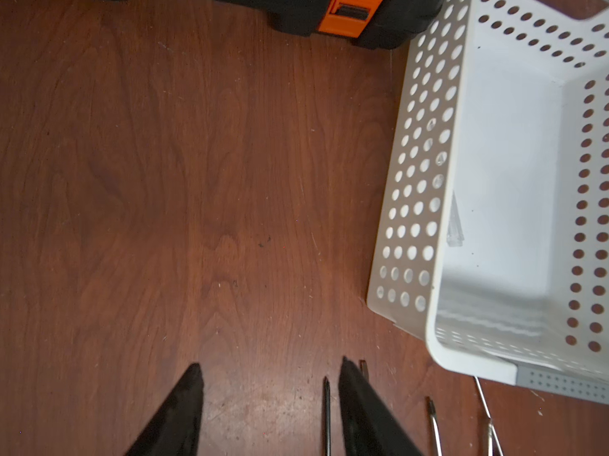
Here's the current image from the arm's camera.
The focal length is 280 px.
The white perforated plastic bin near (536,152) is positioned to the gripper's right.
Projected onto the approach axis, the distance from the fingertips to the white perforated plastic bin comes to 220 mm.
